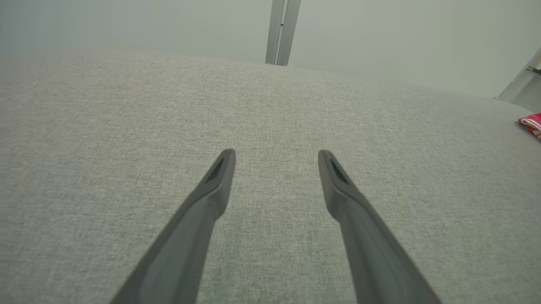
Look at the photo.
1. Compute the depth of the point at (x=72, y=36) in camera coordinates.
55.2 cm
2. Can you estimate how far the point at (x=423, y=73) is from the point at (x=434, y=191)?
75.7 cm
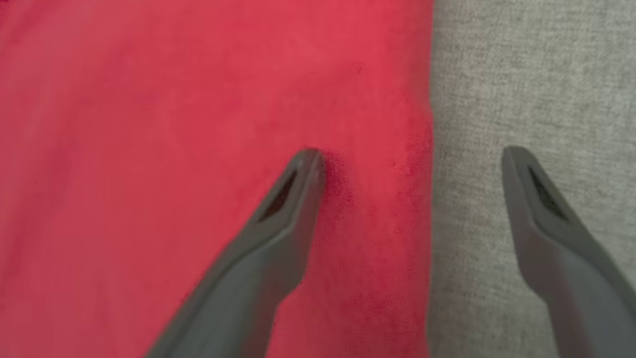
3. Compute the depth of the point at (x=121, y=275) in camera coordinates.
14.8 cm
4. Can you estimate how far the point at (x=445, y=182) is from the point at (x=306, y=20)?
5.8 cm
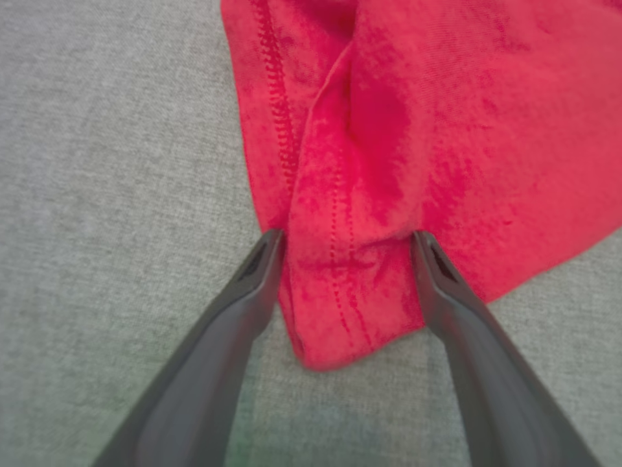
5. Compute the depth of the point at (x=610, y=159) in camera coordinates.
9.9 cm
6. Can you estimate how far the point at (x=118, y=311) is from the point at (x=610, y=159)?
16.5 cm
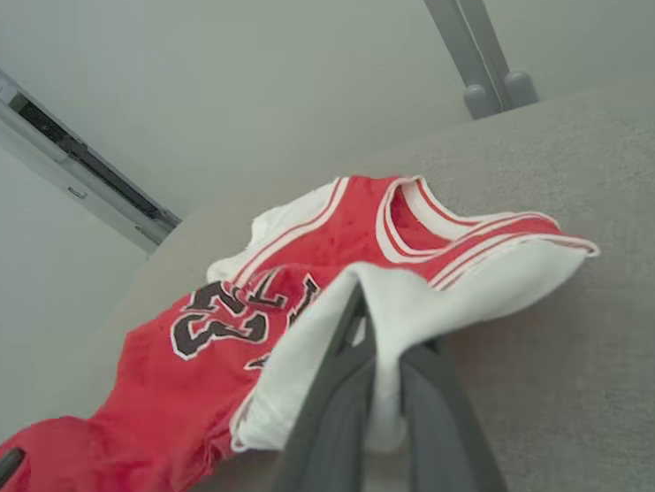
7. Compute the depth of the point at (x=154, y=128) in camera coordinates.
108.0 cm
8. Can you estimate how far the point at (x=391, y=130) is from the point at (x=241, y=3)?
33.0 cm
